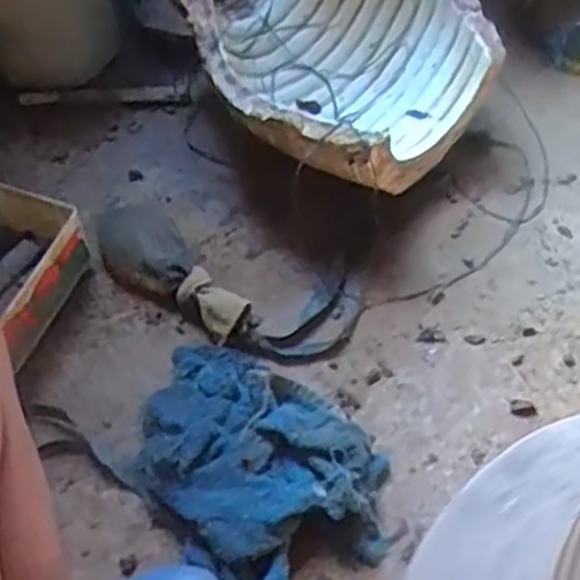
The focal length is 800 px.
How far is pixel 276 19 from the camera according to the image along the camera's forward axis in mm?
1010

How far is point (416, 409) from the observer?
0.83m

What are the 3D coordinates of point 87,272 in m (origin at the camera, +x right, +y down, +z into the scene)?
(-0.218, -0.019, 0.870)

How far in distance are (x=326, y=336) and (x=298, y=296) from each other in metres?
0.05

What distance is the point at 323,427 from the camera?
77.4 cm

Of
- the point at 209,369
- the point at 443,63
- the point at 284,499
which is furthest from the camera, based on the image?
the point at 443,63

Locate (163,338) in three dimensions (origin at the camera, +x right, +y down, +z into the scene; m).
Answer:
(-0.136, 0.052, 0.864)

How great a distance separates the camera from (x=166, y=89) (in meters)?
1.03

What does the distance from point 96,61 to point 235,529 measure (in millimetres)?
705

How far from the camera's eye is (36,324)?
832 mm

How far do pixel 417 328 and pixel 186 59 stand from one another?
1.497 feet

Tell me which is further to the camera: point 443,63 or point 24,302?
point 443,63

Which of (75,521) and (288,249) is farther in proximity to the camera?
(288,249)

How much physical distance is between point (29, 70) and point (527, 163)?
0.67 m

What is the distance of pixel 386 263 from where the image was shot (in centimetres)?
90.4

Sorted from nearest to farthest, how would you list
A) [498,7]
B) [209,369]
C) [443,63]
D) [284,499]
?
[284,499] < [209,369] < [443,63] < [498,7]

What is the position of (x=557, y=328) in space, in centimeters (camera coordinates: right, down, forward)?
(29.7, 4.2, 87.9)

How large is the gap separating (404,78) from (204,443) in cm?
53.6

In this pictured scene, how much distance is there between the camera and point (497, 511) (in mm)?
504

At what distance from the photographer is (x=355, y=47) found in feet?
3.37

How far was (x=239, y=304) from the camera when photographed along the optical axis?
0.83 meters

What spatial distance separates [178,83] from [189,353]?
38.2cm

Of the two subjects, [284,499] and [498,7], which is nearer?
[284,499]
